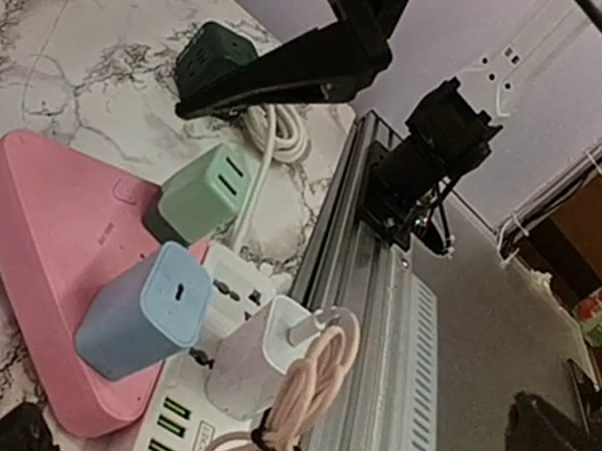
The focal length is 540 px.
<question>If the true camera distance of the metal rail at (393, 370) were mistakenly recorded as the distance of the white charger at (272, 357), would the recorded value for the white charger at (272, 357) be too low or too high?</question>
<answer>too high</answer>
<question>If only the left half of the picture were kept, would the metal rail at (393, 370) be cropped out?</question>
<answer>yes</answer>
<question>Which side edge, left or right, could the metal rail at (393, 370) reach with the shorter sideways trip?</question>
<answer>right</answer>
